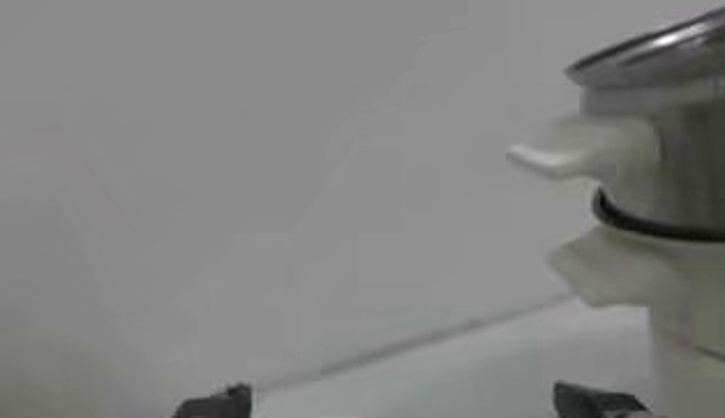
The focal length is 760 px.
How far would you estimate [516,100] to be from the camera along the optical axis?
26.30 inches

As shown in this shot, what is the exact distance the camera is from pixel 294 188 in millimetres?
680

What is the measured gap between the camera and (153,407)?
71.5cm

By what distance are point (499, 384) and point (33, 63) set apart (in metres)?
0.48

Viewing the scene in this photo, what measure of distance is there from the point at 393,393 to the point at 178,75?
326 mm

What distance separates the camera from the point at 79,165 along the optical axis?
0.68 metres

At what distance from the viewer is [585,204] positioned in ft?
2.24

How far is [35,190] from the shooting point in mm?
680

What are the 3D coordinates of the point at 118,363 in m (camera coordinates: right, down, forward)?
(-0.228, 0.145, 0.708)

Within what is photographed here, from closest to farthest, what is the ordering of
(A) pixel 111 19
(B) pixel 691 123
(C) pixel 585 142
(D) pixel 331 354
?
1. (B) pixel 691 123
2. (C) pixel 585 142
3. (A) pixel 111 19
4. (D) pixel 331 354

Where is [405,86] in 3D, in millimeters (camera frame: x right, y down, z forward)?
(37, -106, 666)

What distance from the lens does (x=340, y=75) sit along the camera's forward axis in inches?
26.13

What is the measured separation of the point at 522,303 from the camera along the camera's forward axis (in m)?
0.70

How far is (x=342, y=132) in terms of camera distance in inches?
26.46

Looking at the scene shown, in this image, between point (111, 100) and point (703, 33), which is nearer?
point (703, 33)

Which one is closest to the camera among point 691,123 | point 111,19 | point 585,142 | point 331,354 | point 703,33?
point 691,123

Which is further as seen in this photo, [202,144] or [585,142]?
[202,144]

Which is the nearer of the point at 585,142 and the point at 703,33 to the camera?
the point at 585,142

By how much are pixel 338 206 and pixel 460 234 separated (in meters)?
0.11

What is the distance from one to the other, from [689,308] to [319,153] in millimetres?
409

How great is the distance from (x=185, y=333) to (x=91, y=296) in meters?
0.09

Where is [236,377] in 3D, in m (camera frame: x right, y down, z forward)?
(-0.118, 0.158, 0.710)

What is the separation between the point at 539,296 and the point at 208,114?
0.34 m
